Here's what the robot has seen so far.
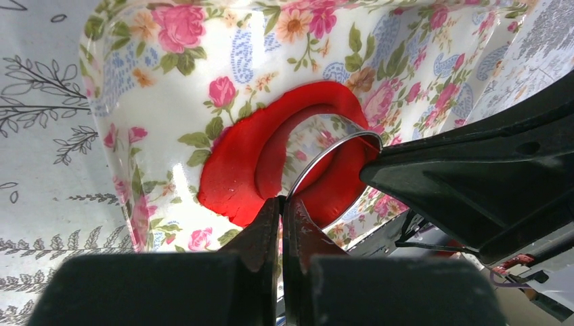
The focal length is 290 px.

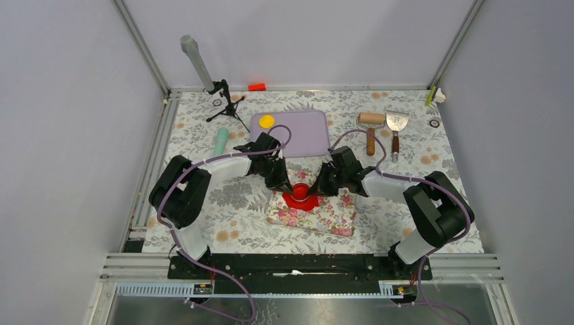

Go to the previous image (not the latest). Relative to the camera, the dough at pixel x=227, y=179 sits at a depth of 0.153 m.
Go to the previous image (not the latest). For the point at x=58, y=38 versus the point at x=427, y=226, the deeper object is the point at x=427, y=226.
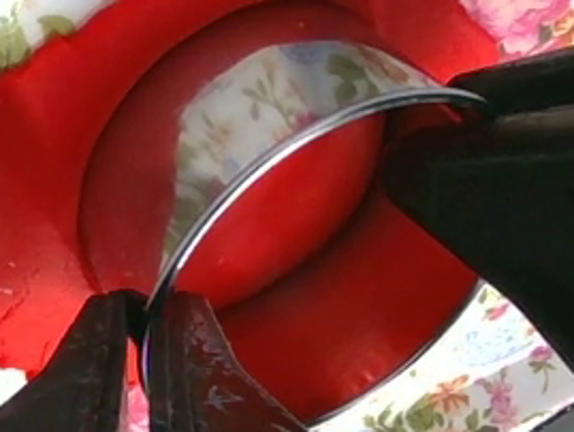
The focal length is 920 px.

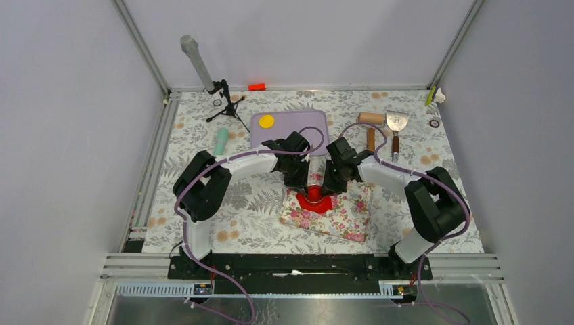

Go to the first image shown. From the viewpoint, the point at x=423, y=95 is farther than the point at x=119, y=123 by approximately 0.120 m.
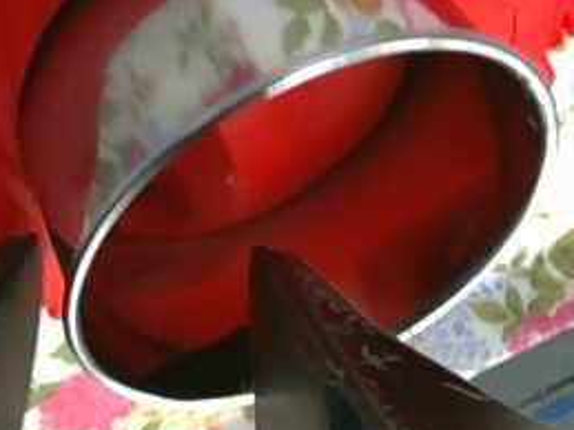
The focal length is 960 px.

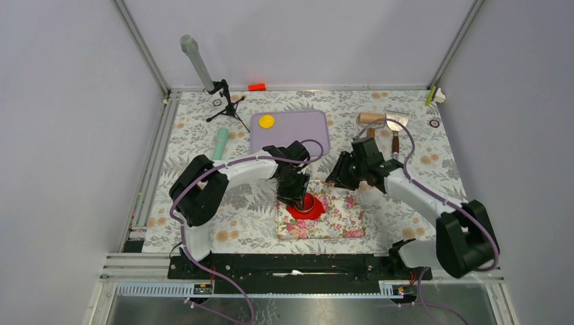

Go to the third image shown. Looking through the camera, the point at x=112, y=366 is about 0.104 m away.
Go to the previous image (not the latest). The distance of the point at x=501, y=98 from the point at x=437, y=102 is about 0.016 m.
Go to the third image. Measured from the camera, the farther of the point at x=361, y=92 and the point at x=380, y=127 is the point at x=380, y=127.
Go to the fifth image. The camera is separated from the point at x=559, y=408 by 0.338 m.
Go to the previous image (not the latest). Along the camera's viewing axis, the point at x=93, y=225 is 0.109 m out.
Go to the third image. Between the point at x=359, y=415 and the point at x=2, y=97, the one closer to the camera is the point at x=2, y=97.
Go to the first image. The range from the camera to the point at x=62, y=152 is 0.100 m.
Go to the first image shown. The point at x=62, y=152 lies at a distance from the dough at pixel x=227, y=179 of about 0.071 m.
